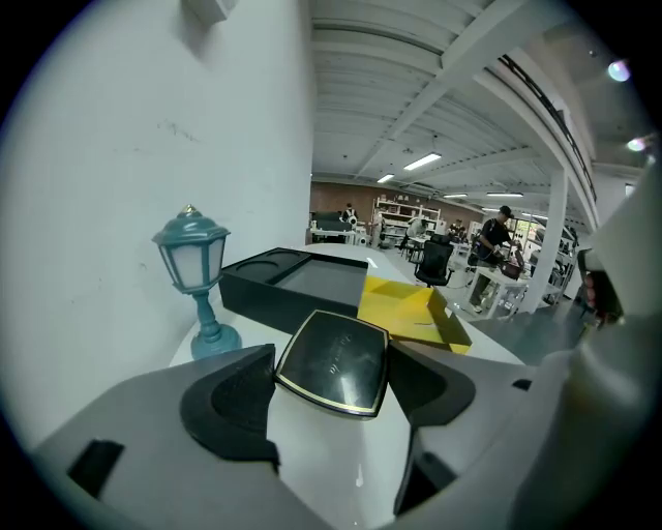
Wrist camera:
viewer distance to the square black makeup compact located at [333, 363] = 8.7 centimetres.
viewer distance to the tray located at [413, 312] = 31.4 centimetres.
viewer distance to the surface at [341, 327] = 10.6 centimetres.
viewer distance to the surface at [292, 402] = 13.3 centimetres.
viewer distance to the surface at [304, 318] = 21.7 centimetres.
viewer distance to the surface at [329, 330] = 10.4 centimetres.
